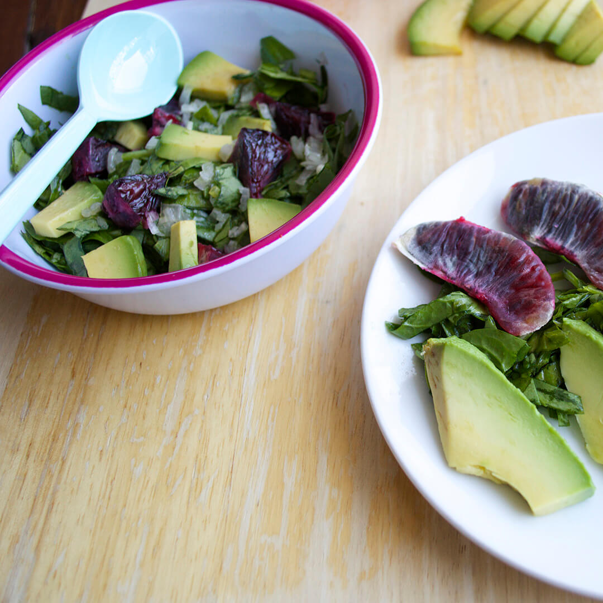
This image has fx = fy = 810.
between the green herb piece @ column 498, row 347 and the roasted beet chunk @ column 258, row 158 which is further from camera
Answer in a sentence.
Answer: For the green herb piece @ column 498, row 347 versus the roasted beet chunk @ column 258, row 158, the deeper object is the roasted beet chunk.
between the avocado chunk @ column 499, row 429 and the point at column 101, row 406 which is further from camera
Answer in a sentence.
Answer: For the avocado chunk @ column 499, row 429 versus the point at column 101, row 406, the deeper object is the point at column 101, row 406.
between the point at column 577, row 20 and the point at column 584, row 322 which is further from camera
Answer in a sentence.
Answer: For the point at column 577, row 20 versus the point at column 584, row 322, the deeper object is the point at column 577, row 20.
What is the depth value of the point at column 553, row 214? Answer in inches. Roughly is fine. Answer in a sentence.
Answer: The range from the camera to the point at column 553, row 214 is 14 in.
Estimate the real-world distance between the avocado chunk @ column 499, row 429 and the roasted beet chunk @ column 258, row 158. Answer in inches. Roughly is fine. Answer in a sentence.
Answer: Going straight from the avocado chunk @ column 499, row 429 to the roasted beet chunk @ column 258, row 158 covers 6 in.
